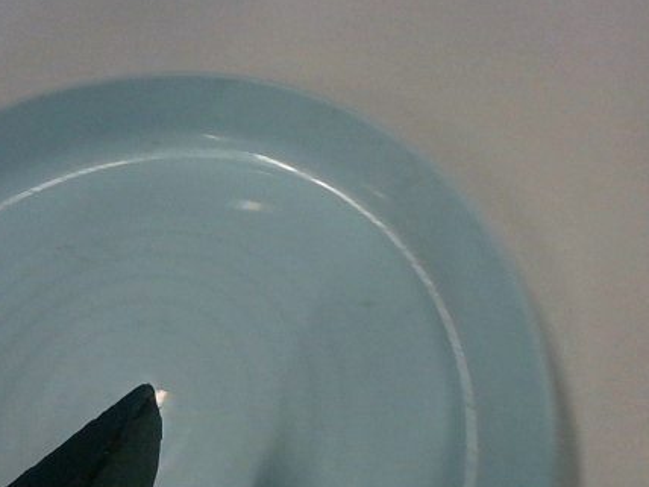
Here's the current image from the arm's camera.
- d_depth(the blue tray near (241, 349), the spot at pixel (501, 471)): 2 centimetres
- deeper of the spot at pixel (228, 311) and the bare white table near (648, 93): the bare white table near (648, 93)
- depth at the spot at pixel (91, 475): 8 centimetres
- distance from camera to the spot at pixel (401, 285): 15 centimetres
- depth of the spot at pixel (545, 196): 17 centimetres
